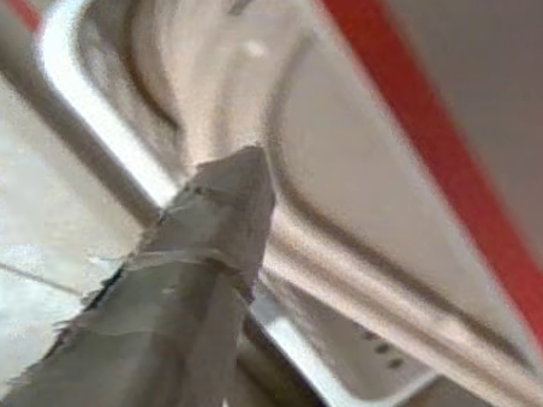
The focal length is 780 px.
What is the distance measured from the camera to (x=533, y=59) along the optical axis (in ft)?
0.441

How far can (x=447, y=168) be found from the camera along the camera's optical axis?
5.50 inches

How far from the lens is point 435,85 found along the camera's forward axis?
5.23 inches

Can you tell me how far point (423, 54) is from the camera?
13.0 centimetres

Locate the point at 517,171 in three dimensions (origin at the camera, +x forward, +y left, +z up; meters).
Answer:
(0.142, -0.046, 0.006)

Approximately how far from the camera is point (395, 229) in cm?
25.3

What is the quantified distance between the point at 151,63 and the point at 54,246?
12.82 inches

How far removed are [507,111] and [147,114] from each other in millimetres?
231

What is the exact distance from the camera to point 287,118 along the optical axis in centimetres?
23.6

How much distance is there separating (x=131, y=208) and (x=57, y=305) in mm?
158

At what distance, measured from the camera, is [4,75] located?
48.5 centimetres

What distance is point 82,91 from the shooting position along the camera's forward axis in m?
0.334

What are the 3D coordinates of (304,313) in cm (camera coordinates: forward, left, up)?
(40.0, -1.8, -5.5)

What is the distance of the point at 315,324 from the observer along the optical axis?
1.322 ft

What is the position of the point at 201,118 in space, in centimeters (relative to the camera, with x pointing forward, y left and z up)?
(24.0, 1.9, 2.5)
